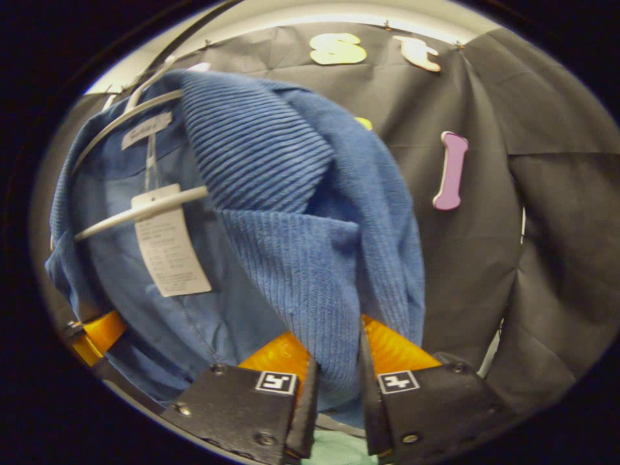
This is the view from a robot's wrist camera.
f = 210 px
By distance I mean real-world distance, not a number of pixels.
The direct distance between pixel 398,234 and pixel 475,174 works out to 27.6 inches.
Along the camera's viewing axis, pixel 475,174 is 20.9 inches out.
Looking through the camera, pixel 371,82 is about 18.8 inches away.
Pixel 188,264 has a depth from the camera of 5.1 inches.
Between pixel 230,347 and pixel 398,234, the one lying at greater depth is pixel 230,347.
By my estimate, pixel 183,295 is 5.7 inches from the camera.
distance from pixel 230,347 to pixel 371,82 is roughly 31.2 inches
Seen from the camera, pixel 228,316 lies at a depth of 6.2 inches.
